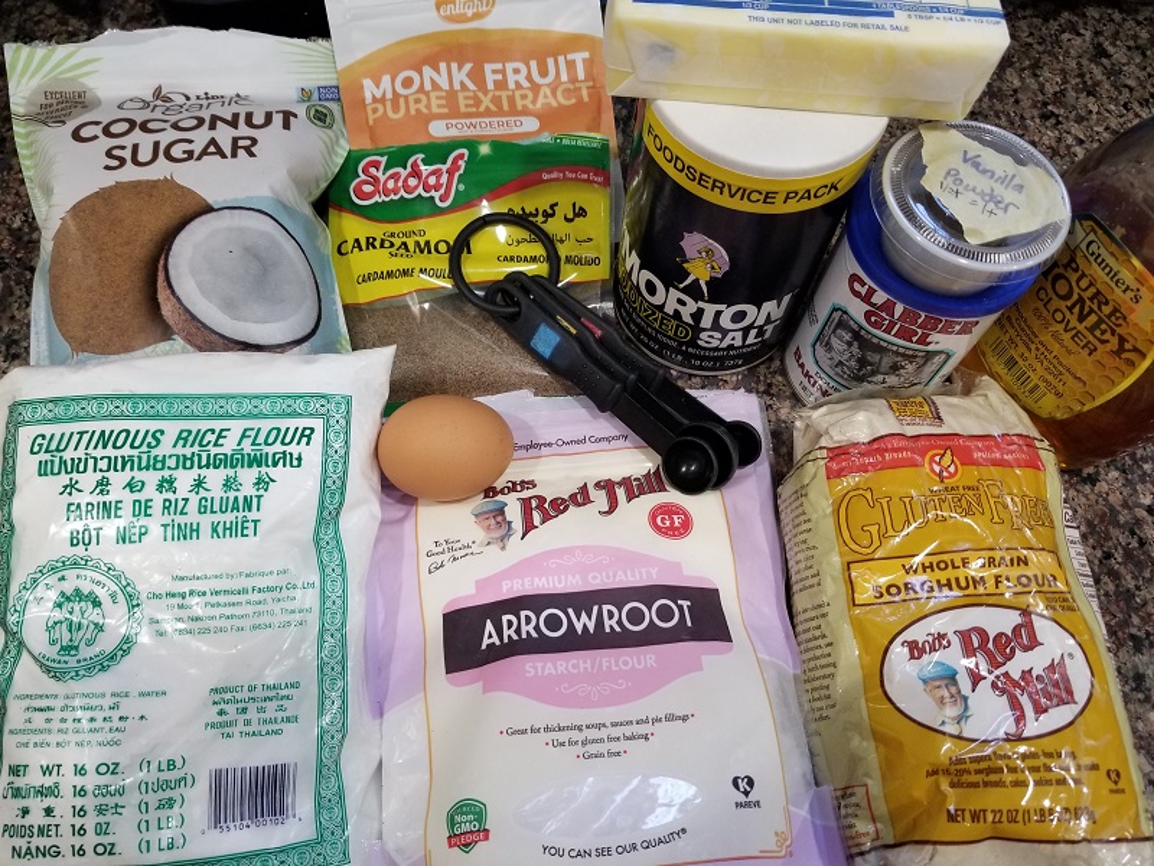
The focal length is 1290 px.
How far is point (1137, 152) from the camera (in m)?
0.527
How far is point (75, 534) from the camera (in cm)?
50.4
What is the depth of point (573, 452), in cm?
59.0
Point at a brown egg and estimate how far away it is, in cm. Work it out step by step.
Position in the image: (445, 448)
Edges: (377, 451), (512, 445)
Span in the image = sqrt((512 - 377)^2 + (451 - 445)^2) = 135 px
Physical span: about 5.7 cm
Distance = focal length * physical span / span in the image = 1290 * 5.7 / 135 = 54.5 cm
